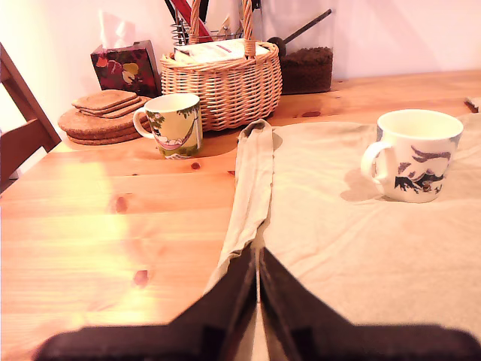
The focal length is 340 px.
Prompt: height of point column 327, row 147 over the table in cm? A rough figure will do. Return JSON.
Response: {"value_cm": 2}

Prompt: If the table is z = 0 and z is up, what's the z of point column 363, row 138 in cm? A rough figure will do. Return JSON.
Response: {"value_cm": 2}

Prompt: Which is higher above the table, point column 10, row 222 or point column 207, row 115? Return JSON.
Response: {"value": "point column 207, row 115"}

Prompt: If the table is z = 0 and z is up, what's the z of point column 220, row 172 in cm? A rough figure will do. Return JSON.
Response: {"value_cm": 0}

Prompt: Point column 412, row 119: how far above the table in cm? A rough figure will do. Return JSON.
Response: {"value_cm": 7}

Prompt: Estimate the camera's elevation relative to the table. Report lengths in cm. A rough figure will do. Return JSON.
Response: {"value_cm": 23}

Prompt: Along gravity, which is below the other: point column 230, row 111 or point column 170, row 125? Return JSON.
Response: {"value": "point column 230, row 111"}

